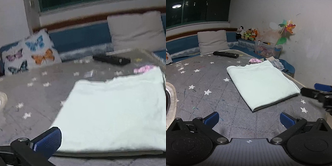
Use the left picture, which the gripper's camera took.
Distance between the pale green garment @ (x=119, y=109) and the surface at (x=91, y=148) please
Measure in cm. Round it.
8 cm.
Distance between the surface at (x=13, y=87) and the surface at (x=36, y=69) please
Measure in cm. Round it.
16 cm.
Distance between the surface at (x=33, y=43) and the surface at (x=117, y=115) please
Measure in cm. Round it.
180 cm.
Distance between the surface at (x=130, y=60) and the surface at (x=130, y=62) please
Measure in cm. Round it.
1 cm.
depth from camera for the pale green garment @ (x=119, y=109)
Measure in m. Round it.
0.27 m.
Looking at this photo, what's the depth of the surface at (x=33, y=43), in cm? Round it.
189 cm.
